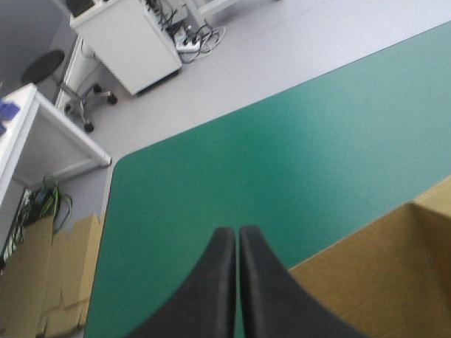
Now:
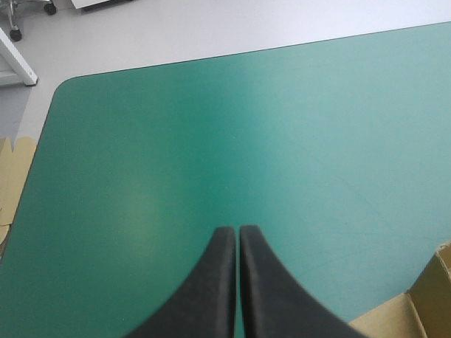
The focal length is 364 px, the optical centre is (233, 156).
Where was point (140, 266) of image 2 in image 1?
hidden
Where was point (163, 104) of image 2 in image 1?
[197, 160]
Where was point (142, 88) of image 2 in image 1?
[180, 151]
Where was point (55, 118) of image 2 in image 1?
[118, 190]
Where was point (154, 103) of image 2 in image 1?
[190, 161]
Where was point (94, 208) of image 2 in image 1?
[152, 258]
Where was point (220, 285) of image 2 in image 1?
on the gripper
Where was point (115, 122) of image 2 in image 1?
[162, 183]
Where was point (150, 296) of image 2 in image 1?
hidden
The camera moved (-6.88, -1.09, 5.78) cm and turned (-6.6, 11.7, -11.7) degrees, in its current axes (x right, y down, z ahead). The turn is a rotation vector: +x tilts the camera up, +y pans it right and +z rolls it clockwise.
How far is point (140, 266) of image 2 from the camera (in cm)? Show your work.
Match in image 1: hidden, so can't triangulate
Depth by eye ≈ 35.4 cm
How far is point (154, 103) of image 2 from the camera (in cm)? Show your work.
Match in image 1: (190, 161)
Lens distortion: small
Corrected for the turn = (190, 161) rotated by (6.6, -11.7, 11.7) degrees = (116, 101)
Shift in x = 116 − 154 = -38 px
Pixels from centre = 116 − 233 = -117 px
Depth = (focal length × move right − pixels from centre × move ahead) ÷ shift = (364 × (-6.88) − (-117) × 5.78) ÷ (-38) = (-2504.32 − (-676.26)) ÷ (-38) = -1828.06 ÷ (-38) = 48.1 cm
